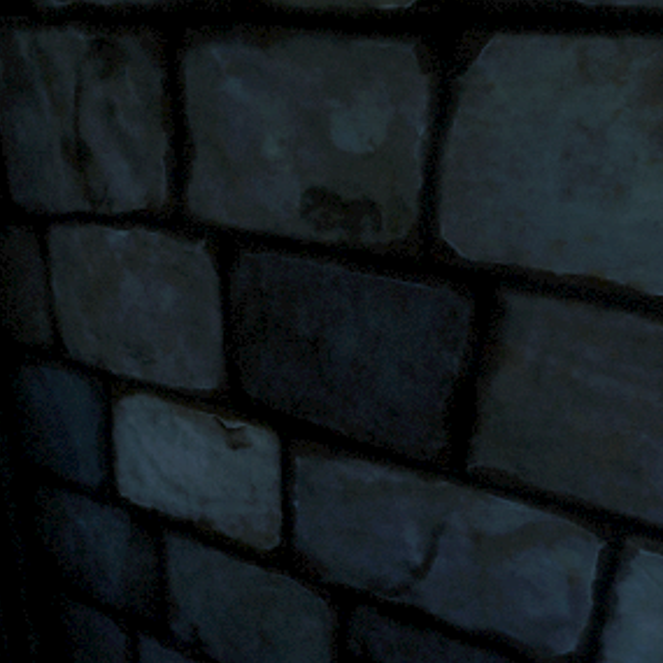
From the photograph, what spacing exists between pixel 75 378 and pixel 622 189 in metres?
1.46

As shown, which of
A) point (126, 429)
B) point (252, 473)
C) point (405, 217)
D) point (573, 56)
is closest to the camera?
point (573, 56)

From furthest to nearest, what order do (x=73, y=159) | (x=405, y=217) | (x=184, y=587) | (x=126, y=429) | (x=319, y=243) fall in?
(x=184, y=587)
(x=126, y=429)
(x=73, y=159)
(x=319, y=243)
(x=405, y=217)

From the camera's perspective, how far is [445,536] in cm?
176

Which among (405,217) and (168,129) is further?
(168,129)

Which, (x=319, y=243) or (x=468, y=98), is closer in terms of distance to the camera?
(x=468, y=98)

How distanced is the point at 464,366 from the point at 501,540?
0.42 m

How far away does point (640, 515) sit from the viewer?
1547 millimetres

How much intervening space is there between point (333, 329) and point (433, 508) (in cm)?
47

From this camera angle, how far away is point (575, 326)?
1456 millimetres

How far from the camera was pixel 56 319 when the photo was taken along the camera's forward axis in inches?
78.8

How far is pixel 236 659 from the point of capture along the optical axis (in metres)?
2.24

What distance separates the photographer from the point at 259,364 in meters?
1.78

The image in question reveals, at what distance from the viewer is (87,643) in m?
2.55

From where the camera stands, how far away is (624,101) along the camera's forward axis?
1280 millimetres

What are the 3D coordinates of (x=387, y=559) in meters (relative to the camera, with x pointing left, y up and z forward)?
(-0.12, -0.55, 1.85)

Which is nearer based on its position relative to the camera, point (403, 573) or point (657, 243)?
point (657, 243)

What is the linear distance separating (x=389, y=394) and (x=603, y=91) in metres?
0.73

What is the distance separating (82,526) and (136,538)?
23 cm

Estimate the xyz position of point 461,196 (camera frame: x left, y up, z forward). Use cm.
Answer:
(-24, 25, 144)

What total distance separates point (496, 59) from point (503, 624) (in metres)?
1.24

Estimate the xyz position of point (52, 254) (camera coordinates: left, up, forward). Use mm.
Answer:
(756, 206, 1916)

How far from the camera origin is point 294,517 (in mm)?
1915
